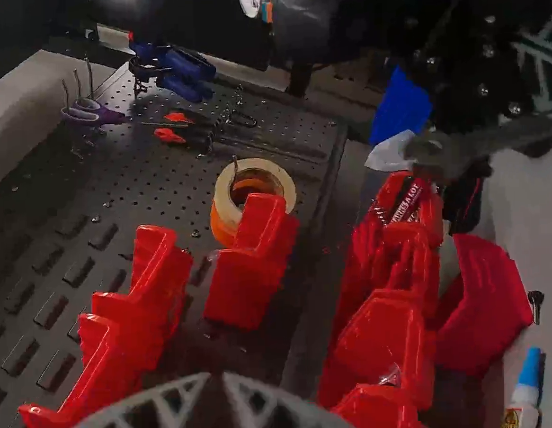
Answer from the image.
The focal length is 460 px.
**Point (67, 51): more than 0.46 meters from the lens or not? Reply YES or NO.**
YES

**Point (295, 269): more than 1 meter from the lens or not? Reply YES or NO.**
NO

**Point (228, 12): more than 1 meter from the lens or not? Reply YES or NO.**
NO

